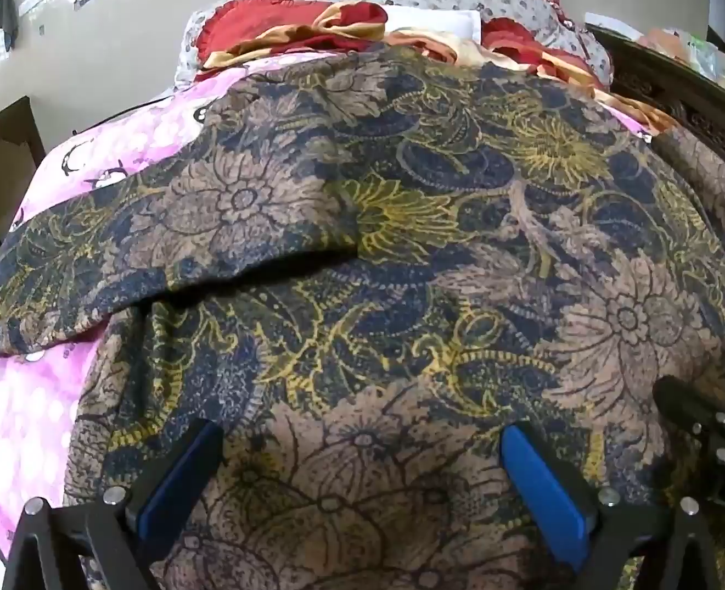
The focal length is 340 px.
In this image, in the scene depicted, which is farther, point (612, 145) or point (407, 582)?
point (612, 145)

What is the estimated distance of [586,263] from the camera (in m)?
0.150

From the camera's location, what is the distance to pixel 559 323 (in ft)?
0.411

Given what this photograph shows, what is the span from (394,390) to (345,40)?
39.7 centimetres

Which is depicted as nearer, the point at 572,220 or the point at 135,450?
the point at 135,450

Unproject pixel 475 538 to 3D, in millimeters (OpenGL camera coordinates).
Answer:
(34, -71, -76)

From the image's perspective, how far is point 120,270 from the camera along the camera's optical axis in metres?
0.127

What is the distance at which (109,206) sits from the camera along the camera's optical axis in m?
0.167

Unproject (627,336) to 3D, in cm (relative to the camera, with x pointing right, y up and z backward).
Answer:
(12.3, -1.6, -12.0)

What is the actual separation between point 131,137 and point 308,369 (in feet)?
0.952

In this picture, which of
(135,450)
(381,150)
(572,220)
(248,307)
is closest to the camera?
(135,450)

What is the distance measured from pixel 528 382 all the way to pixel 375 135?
0.186 meters

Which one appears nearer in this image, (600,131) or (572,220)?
(572,220)

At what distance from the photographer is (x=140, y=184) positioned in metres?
0.179

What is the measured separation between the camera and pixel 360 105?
22.5 centimetres

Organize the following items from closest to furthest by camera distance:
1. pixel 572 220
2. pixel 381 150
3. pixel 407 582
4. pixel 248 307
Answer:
pixel 407 582
pixel 248 307
pixel 572 220
pixel 381 150

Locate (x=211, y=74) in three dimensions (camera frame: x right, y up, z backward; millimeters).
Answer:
(-172, 261, -302)

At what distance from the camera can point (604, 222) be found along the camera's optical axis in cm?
16.9

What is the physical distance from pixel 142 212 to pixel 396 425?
0.561 feet

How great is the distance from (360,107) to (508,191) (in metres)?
0.124

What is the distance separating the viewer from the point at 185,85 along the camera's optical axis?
2.301ft

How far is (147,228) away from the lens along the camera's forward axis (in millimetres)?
145

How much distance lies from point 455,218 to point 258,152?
0.366 ft
